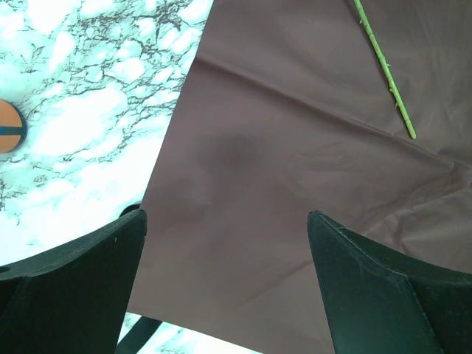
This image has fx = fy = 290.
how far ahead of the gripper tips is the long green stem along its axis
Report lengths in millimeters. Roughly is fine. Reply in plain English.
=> Along where the gripper points, the separation between its tips and the long green stem is 243 mm.
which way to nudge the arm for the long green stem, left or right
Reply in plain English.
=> To bring the tool in line with the long green stem, nudge it right.
